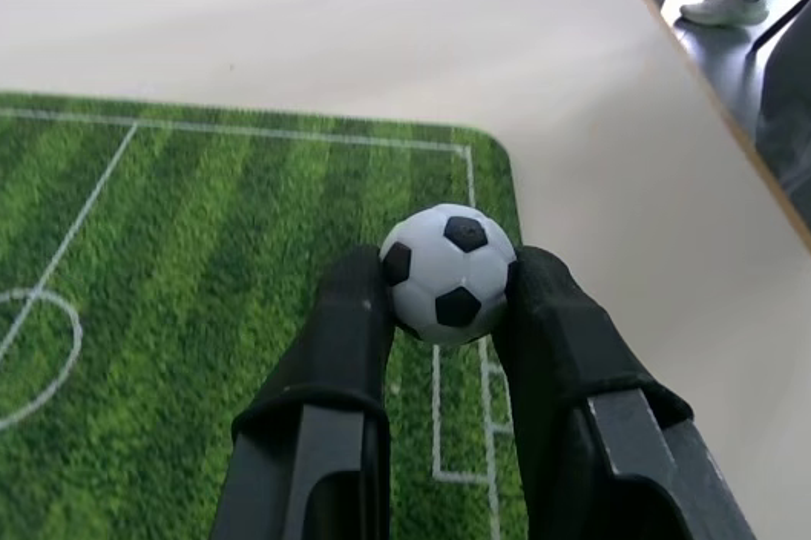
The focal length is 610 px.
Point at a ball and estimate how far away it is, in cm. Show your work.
Position in the image: (448, 258)
Endpoints: (433, 208), (470, 339)
Apparent size = √((470 - 433)² + (339 - 208)²) = 136 px
Physical size ≈ 2.2 cm
Distance = focal length × physical size / apparent size = 610 × 2.2 / 136 = 9.9 cm
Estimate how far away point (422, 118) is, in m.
0.213
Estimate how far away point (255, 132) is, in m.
0.200
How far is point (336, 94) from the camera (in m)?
0.220
